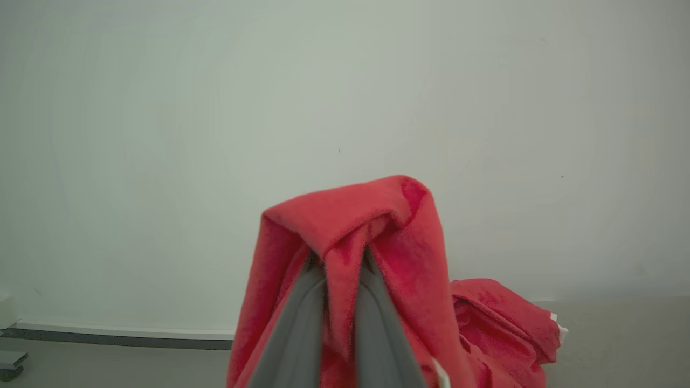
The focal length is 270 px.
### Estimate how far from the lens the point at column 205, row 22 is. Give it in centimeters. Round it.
53

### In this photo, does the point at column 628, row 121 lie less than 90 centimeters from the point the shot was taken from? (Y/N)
Y

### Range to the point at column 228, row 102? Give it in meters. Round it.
0.57

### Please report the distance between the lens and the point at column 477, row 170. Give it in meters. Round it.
0.60

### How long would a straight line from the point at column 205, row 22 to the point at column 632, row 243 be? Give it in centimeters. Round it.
117

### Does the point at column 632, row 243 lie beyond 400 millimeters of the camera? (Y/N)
Y

